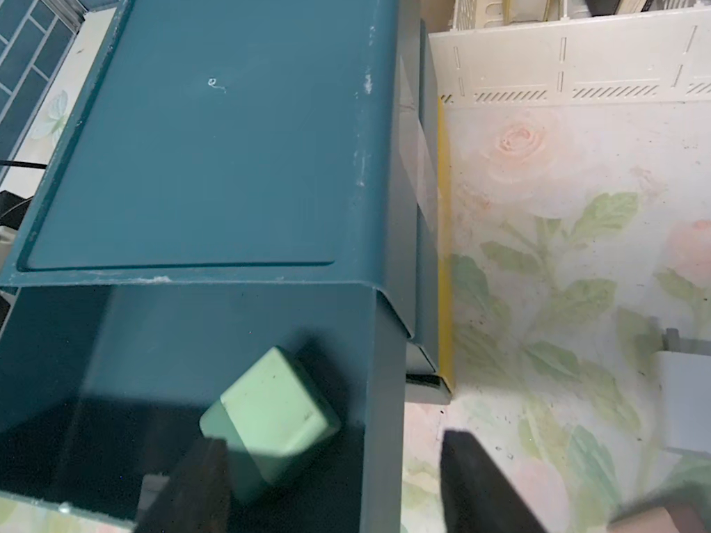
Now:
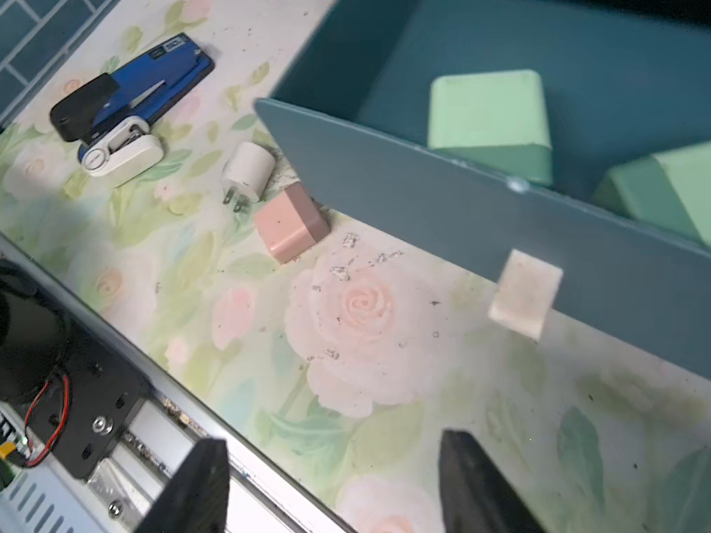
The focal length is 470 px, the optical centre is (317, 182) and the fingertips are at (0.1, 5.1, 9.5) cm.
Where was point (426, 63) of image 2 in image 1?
[119, 358]
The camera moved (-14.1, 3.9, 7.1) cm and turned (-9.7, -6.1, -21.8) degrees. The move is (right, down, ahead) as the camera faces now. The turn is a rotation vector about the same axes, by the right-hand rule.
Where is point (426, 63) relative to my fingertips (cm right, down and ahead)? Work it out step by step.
Match in image 1: (119, 358)
Lens distortion: small
Without the rotation = (119, 358) rotated by (9.7, 6.1, 21.8) degrees = (148, 199)
Shift in x = 148 - 426 = -278 px
Pixels from centre = 148 - 317 = -169 px
Depth = (focal length × move right - pixels from centre × move ahead) / shift = (470 × (-14.1) - (-169) × 7.1) / (-278) = (-6627 - (-1199.9)) / (-278) = -5427.1 / (-278) = 19.5 cm
Right of the camera ≈ 4.5 cm
Down from the camera ≈ -4.6 cm
Offset = (right, down, depth) - fingertips = (4.5, -4.6, 19.5) - (0.1, 5.1, 9.5) = (4.4, -9.7, 10.0) cm
Would the fingertips close on that exact spot? no
